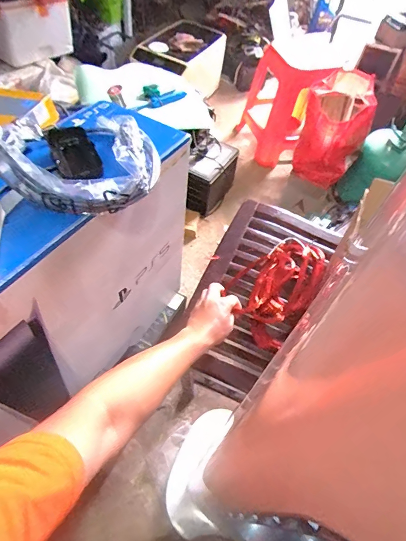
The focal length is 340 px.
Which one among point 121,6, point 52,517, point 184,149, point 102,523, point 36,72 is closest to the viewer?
point 52,517

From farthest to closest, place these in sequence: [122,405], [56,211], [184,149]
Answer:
[184,149]
[122,405]
[56,211]

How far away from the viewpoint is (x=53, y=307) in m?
0.417

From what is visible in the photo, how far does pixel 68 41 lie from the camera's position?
1432 millimetres

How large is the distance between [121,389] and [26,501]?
0.188 metres

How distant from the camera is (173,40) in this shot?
1.581 metres

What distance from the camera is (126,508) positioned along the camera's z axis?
2.864 ft

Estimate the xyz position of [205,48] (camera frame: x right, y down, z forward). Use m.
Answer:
(0.009, -1.075, 1.613)

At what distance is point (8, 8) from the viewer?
123.0cm

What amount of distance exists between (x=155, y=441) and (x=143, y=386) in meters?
0.597

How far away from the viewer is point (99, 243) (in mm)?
436

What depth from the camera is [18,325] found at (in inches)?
14.70

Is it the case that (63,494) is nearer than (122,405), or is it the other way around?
(63,494)

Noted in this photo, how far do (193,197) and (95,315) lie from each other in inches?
37.67

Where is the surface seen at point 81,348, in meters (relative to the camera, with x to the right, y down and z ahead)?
(-0.187, 0.120, 0.520)

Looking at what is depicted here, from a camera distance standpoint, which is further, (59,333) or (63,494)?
(59,333)

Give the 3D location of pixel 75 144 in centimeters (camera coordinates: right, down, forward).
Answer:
(-17.6, -17.3, 45.9)

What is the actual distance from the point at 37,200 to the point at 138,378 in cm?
26.0

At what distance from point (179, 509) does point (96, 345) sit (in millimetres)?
589

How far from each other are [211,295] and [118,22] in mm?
1685

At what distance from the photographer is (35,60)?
56.56 inches

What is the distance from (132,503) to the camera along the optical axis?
0.878m
